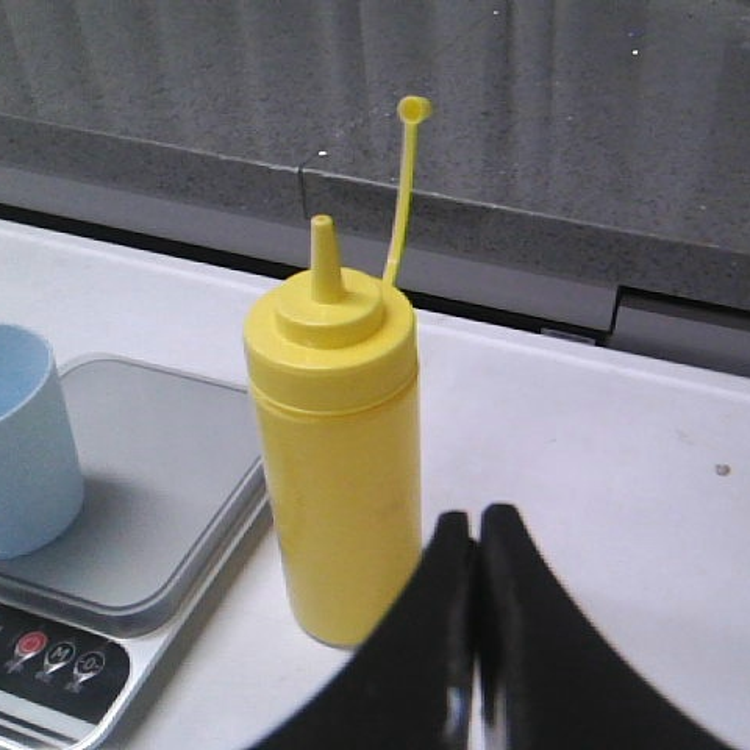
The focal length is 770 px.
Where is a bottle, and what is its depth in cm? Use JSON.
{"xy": [336, 439], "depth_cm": 27.2}
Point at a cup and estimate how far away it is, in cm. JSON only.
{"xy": [21, 439], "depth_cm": 29.6}
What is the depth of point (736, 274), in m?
0.47
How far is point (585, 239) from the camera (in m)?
0.48
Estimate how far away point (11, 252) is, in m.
0.60
